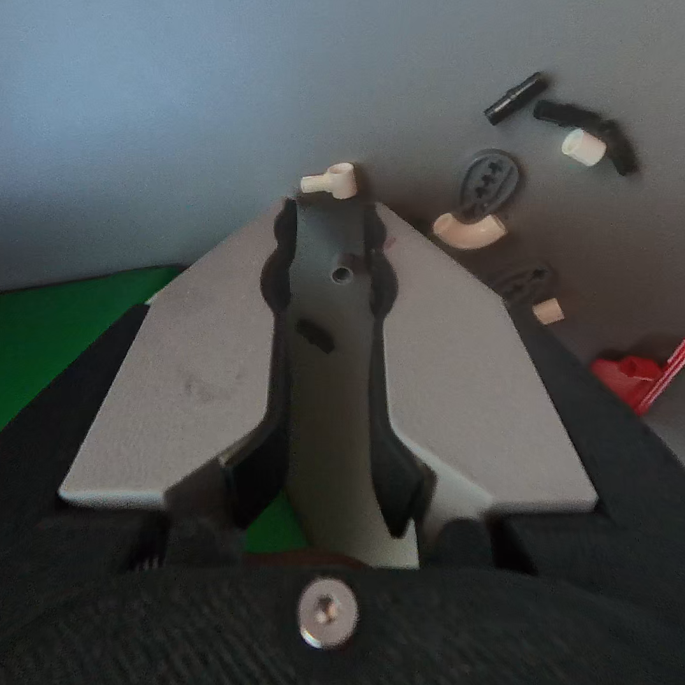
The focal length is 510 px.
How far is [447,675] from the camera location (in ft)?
0.17

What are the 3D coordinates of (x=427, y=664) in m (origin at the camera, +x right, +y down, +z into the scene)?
(0.008, 0.028, 0.052)

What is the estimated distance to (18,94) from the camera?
0.13 metres

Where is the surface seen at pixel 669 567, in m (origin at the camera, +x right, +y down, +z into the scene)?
(0.036, 0.024, 0.063)

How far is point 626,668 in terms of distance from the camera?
53 millimetres

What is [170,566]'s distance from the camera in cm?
6.1

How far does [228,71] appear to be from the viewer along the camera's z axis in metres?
0.12

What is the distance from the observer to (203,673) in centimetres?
5.2

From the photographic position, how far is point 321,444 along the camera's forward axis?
0.24m

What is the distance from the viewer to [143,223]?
160 mm

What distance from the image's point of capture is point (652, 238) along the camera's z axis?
15.6 cm

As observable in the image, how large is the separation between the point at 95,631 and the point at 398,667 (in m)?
0.03

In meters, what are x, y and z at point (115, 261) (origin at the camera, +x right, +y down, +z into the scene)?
(-0.078, -0.029, 0.171)
